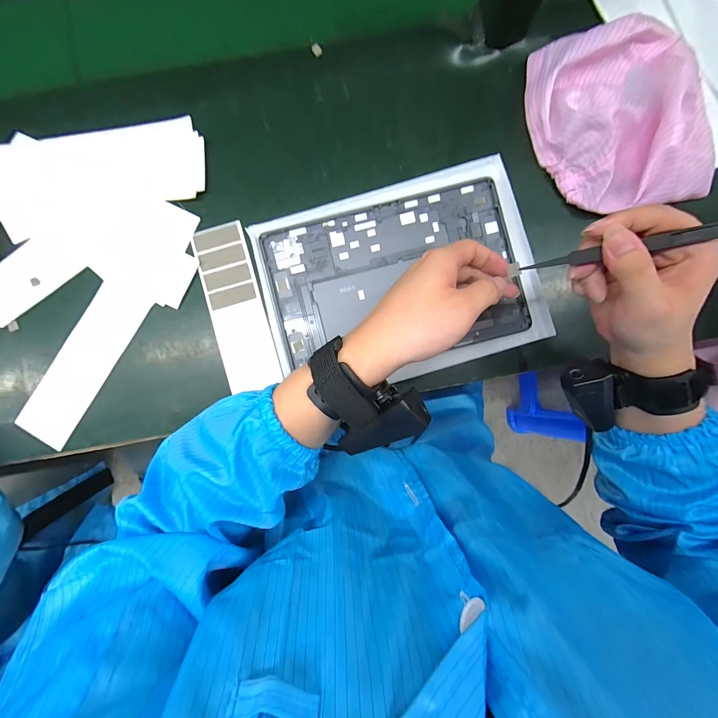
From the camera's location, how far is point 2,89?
398mm

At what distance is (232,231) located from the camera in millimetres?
364

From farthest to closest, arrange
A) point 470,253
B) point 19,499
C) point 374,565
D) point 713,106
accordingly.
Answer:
point 19,499
point 713,106
point 470,253
point 374,565

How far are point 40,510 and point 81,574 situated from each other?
0.46 metres

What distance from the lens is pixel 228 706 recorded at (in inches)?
5.92

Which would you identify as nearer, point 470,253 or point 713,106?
point 470,253

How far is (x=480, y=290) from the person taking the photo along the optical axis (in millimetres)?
224

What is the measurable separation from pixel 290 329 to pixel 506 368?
0.763ft

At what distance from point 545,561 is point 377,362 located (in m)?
0.17

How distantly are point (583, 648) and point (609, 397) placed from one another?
186 millimetres

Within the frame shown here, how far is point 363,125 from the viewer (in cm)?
35.8

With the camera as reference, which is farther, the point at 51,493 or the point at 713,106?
the point at 51,493

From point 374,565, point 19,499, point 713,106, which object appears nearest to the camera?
point 374,565

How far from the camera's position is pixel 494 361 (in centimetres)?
35.2

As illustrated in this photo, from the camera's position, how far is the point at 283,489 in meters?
0.24

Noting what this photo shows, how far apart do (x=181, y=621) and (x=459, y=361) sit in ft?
0.99

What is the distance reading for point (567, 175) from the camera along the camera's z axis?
0.34 meters

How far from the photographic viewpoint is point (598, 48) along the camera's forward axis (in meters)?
0.31

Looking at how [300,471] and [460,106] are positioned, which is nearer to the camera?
[300,471]

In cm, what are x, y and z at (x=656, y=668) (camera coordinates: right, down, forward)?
(14.5, 15.1, 16.4)

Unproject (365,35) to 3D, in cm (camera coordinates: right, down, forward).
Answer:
(0.7, -35.8, 36.2)

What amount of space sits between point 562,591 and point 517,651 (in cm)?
5.6

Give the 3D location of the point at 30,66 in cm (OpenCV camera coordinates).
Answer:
(-36.3, -32.4, 37.3)
